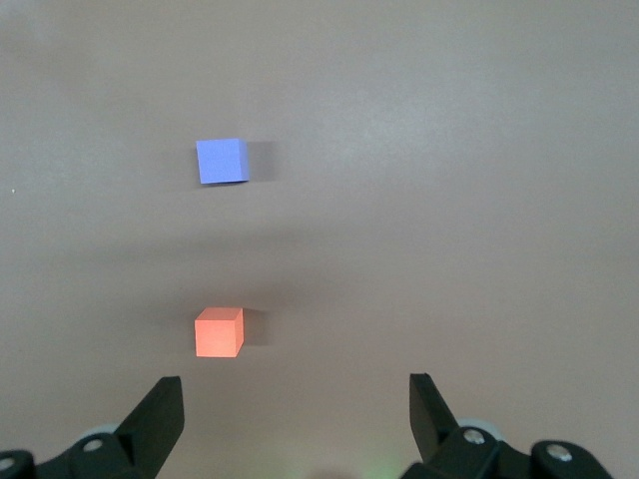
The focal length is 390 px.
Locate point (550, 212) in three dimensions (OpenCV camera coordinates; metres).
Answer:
(0.363, -0.046, 0.609)

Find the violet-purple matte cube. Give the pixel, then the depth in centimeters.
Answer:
(222, 161), 54.4 centimeters

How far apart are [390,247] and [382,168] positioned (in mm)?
127

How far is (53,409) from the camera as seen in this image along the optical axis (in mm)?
678

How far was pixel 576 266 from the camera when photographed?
2.048 feet

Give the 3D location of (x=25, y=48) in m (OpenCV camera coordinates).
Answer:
(-0.442, -0.287, 0.572)

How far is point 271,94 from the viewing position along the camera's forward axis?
58.1 centimetres

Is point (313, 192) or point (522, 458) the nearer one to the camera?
point (522, 458)

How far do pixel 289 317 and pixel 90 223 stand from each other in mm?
356

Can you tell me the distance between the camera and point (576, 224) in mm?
612

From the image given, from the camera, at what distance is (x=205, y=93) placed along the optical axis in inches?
22.89

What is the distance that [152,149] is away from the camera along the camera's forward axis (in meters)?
0.597

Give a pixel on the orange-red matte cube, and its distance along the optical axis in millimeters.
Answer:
[219, 331], 588 millimeters

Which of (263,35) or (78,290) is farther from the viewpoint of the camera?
(78,290)

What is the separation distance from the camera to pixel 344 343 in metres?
0.652

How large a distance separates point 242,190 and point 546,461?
562 millimetres

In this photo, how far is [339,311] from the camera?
642mm

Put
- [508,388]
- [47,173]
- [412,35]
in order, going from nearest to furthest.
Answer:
[412,35]
[47,173]
[508,388]

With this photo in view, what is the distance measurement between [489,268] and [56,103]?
727 mm
